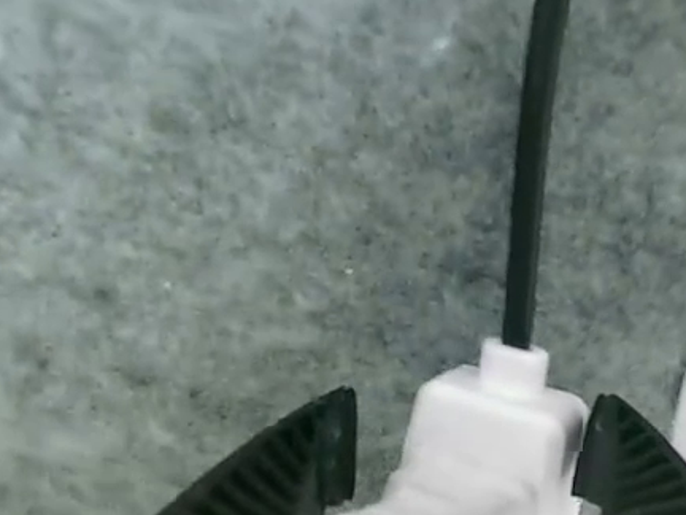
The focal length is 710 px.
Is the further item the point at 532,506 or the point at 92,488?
the point at 92,488

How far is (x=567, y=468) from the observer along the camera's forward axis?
4.55 inches

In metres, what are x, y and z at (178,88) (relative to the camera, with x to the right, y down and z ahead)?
(-0.027, -0.028, 0.126)

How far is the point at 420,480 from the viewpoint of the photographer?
113mm

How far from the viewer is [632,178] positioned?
128mm

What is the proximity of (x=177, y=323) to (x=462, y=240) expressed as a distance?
5.6cm

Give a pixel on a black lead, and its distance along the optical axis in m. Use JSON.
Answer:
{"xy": [532, 156], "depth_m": 0.124}

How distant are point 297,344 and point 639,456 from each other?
2.57 inches

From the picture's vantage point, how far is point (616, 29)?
0.12 meters

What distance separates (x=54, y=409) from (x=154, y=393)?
0.063ft

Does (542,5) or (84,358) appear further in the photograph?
(84,358)

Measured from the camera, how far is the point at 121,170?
131mm

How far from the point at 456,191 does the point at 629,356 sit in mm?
49

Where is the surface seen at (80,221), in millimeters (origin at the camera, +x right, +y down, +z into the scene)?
(-46, -6, 133)

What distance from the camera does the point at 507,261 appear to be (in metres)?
0.13

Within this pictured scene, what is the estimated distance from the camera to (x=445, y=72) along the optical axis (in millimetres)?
124

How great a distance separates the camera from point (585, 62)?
0.403 feet
